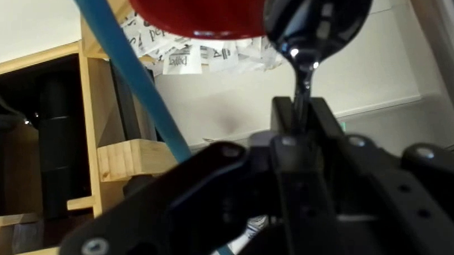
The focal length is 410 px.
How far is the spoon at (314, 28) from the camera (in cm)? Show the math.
Physical size ≈ 3.1 cm
Opposite edges: (265, 2), (345, 45)
Size in pixels = sqrt((345 - 265)^2 + (45 - 2)^2) = 91 px
Distance = focal length * physical size / size in pixels = 410 * 3.1 / 91 = 14.0 cm
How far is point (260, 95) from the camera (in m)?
0.452
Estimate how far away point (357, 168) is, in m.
0.112
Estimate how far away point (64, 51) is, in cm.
38.6
